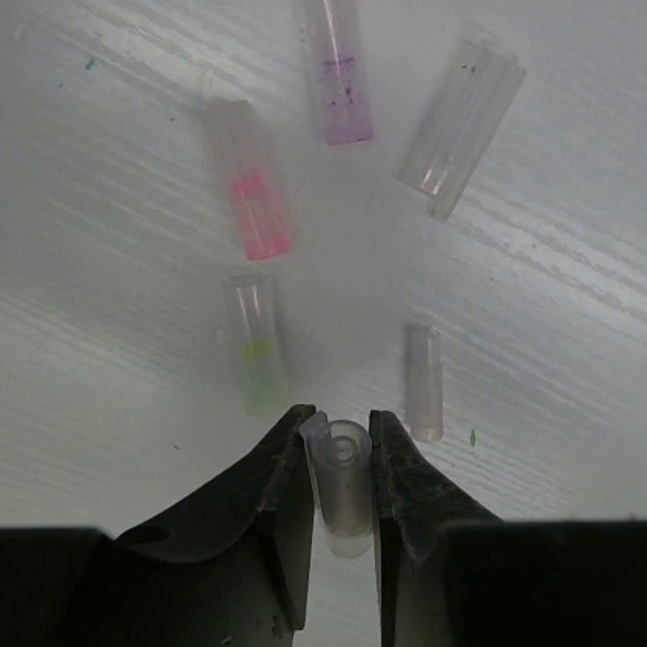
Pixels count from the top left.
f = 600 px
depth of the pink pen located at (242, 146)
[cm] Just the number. 15.5
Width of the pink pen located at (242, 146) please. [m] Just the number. 0.013
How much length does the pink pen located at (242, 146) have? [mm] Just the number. 41
